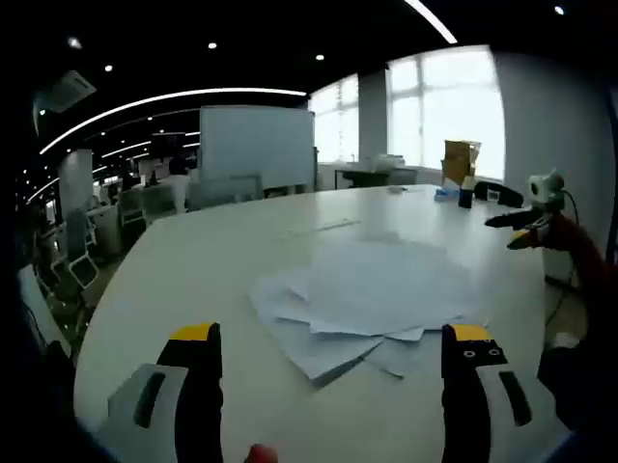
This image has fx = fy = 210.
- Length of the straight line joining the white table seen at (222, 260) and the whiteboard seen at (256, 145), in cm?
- Looks like 109.5 cm.
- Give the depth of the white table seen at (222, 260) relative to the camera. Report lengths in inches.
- I'd say 15.4 in.
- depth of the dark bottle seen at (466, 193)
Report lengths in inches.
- Looks like 34.2 in.
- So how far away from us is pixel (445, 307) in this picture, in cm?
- I'd say 24.3 cm.
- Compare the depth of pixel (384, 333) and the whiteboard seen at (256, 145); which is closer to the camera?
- Pixel (384, 333) is in front.
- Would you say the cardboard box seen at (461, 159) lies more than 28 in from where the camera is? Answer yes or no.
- yes
